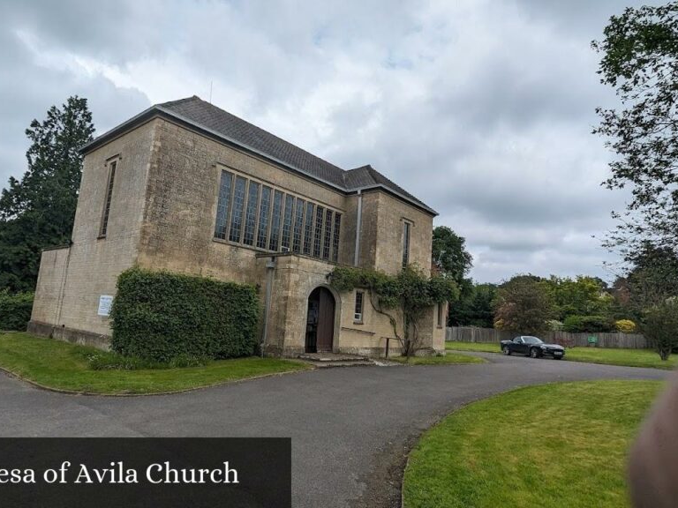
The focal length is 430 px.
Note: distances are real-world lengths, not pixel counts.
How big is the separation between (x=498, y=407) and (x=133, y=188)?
14.6 meters

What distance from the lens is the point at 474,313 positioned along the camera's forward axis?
52.3 metres

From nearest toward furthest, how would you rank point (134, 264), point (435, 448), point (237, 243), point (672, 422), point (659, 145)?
point (672, 422)
point (435, 448)
point (659, 145)
point (134, 264)
point (237, 243)

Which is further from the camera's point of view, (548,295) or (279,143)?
(548,295)

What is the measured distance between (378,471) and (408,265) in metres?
18.0

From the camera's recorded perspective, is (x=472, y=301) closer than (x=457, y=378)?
No

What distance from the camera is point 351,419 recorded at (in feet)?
28.7

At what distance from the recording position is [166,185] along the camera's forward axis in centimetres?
1635

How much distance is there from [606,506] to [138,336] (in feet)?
41.7

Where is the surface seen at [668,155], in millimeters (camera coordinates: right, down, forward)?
(6421, -1927, 8797)

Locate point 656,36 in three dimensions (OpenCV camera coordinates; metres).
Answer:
(5.51, -3.79, 7.83)

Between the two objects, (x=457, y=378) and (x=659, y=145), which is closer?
(x=659, y=145)

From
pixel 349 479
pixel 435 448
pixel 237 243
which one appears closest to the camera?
pixel 349 479

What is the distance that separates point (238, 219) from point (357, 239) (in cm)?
703

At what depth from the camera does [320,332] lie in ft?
63.4

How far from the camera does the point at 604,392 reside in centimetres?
1252

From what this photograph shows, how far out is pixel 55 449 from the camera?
6.09 metres

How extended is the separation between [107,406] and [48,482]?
12.7 feet

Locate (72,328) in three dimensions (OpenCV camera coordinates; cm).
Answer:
(-1121, 313, 1778)

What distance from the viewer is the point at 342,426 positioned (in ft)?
26.9

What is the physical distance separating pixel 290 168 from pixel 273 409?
14378mm

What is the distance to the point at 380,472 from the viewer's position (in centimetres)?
612

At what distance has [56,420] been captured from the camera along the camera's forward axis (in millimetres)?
7530
